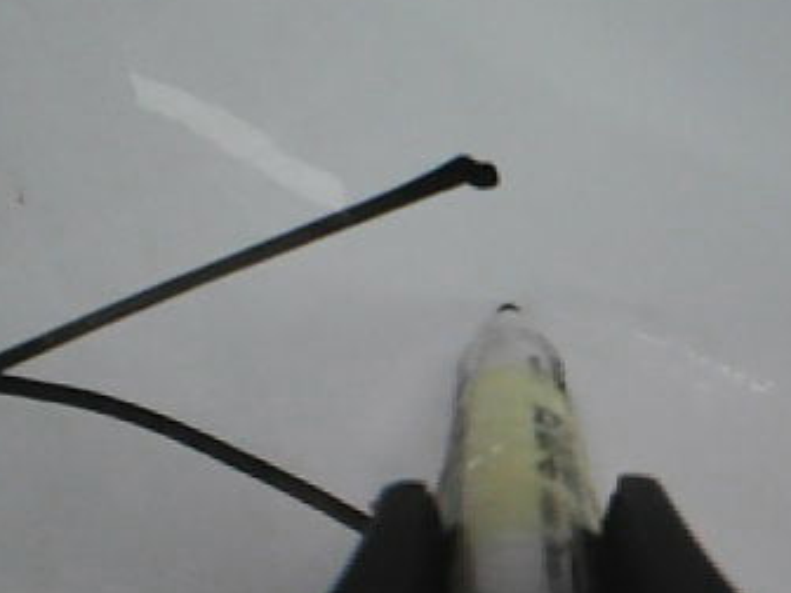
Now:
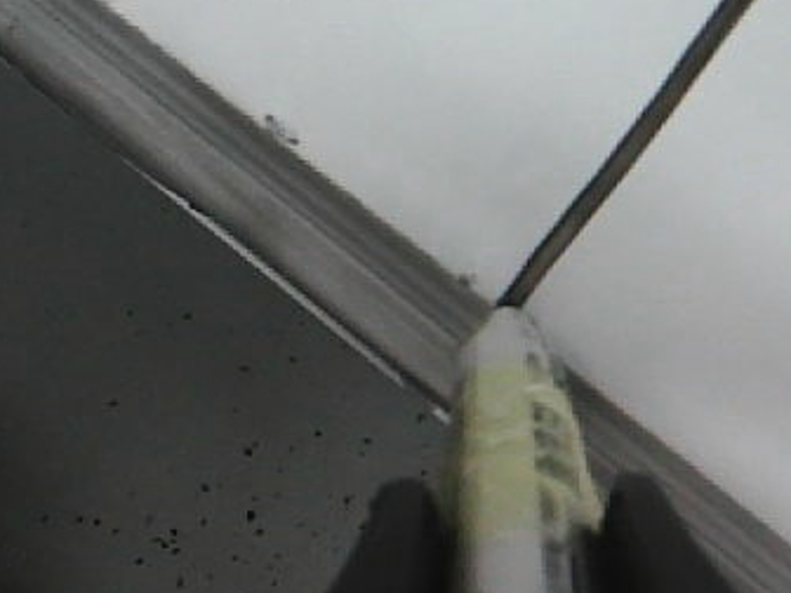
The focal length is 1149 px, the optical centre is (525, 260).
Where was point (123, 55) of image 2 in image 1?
out of view
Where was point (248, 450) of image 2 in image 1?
out of view
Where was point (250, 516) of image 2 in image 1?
out of view
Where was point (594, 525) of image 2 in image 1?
on the gripper
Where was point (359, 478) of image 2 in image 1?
out of view
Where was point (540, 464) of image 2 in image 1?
moved
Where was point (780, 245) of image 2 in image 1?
out of view
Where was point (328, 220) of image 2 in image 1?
out of view
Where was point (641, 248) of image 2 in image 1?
out of view
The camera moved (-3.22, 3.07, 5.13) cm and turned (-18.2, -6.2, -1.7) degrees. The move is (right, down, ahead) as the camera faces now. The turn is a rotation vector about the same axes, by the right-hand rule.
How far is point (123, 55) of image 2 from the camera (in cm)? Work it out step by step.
Same point in image 1: out of view, so can't triangulate
Estimated depth ≈ 21.6 cm
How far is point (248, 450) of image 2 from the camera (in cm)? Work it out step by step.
Same point in image 1: out of view, so can't triangulate
Estimated depth ≈ 111.7 cm
